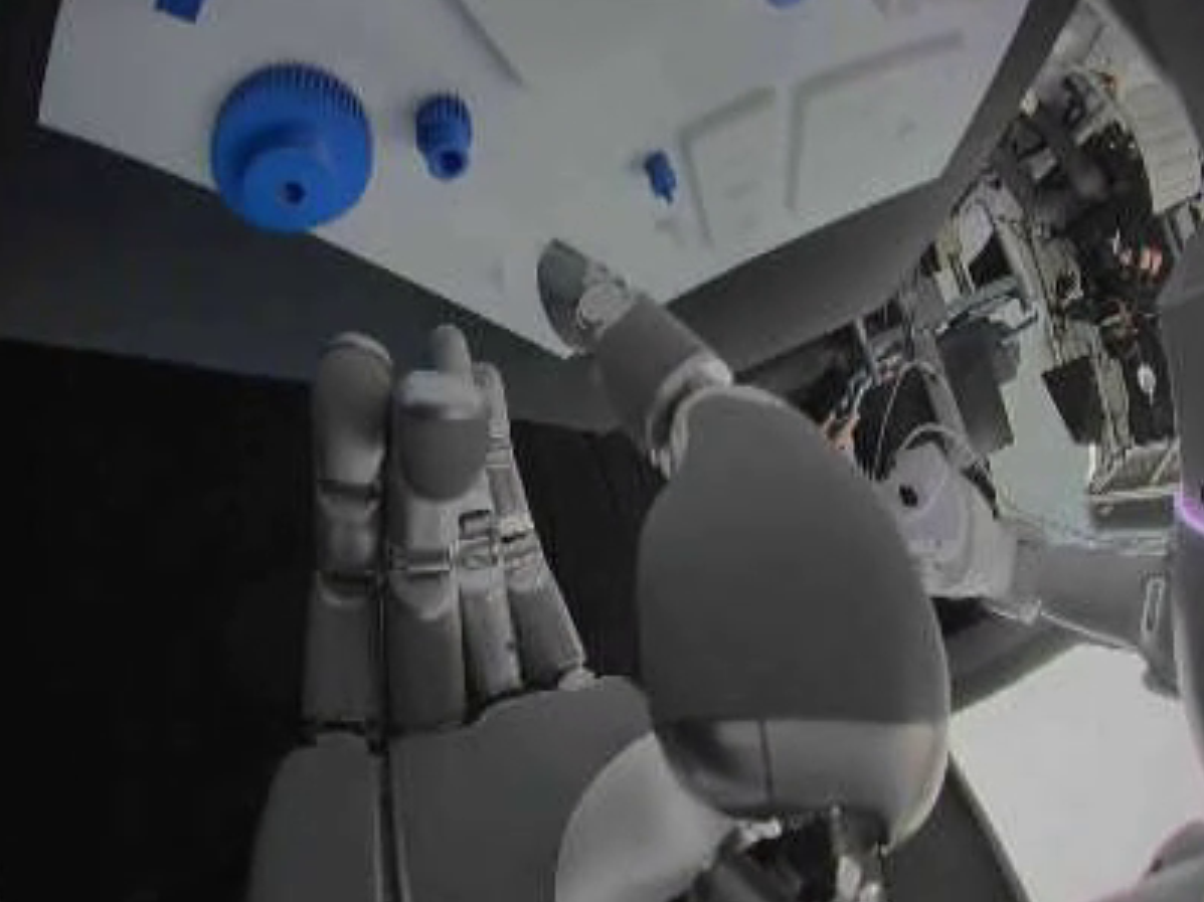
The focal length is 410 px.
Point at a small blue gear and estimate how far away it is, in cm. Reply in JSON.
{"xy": [442, 125], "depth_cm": 12.0}
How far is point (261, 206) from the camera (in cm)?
10.6
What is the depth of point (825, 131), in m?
0.186
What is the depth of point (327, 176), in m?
0.112
